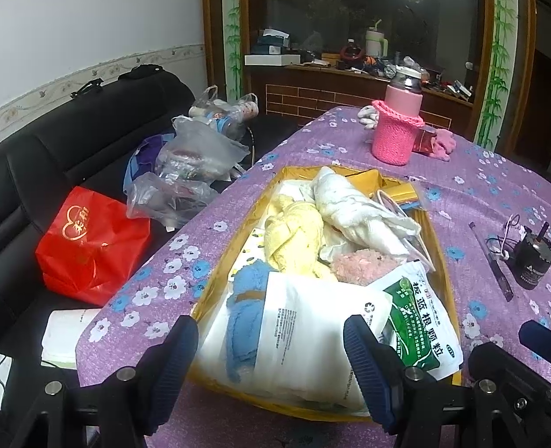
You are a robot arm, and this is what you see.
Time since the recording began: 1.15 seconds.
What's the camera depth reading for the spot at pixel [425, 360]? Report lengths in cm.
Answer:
12.9
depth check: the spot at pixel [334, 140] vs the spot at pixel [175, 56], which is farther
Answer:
spot at pixel [175, 56]
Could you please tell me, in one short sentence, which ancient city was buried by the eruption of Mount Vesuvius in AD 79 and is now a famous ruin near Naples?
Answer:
Pompeii was buried by that eruption.
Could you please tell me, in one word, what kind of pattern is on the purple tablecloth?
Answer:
Floral
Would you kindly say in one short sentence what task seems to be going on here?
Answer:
A gripper seems to be handling or sorting the bagged items in a container on the table.
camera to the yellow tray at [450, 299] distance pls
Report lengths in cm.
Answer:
17.8
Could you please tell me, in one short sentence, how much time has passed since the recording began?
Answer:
1.15 seconds have passed since the recording began.
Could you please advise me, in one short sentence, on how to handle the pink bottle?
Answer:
Please grip it gently but firmly around its body and keep it upright.
